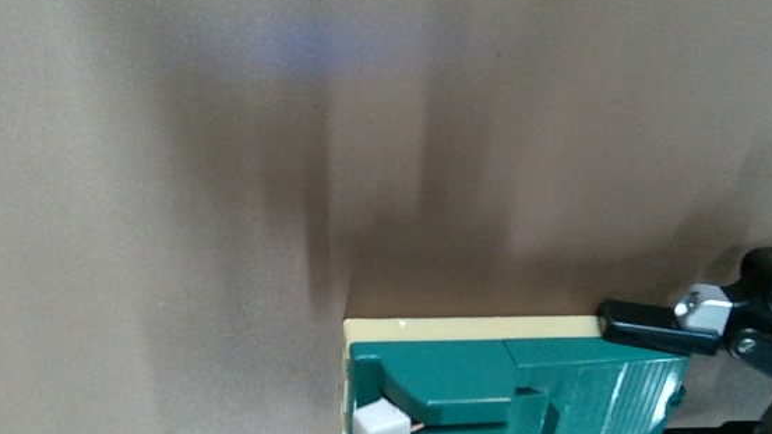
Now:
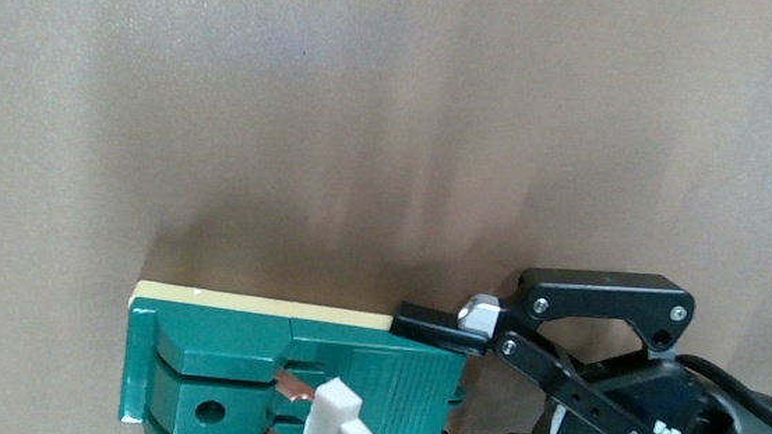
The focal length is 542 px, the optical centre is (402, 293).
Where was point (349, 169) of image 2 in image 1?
[549, 171]
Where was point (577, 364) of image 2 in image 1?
out of view
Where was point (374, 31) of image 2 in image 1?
[574, 11]
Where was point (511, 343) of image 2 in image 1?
[750, 342]
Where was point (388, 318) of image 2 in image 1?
[595, 321]
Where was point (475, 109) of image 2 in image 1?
[688, 78]
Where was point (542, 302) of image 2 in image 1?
out of view
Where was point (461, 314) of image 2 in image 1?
[679, 310]
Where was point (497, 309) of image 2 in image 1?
[729, 304]
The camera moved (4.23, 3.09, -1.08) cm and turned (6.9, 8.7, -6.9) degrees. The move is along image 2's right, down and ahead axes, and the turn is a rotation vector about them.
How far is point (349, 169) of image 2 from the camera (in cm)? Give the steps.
Same point in image 1: (549, 171)
Lens distortion: small
With the camera's turn undone = (549, 171) rotated by (-6.9, -8.7, 6.9) degrees = (471, 253)
Disparity in x = 471 − 349 = 122 px
Pixels from centre = 471 − 402 = 69 px
Depth = (focal length × move right − pixels from centre × move ahead) ÷ disparity = (542 × 4.23 − 69 × (-1.08)) ÷ 122 = (2292.66 − (-74.52)) ÷ 122 = 2367.18 ÷ 122 = 19.4 cm
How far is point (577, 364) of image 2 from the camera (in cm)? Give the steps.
Same point in image 1: out of view, so can't triangulate
Depth ≈ 21.3 cm
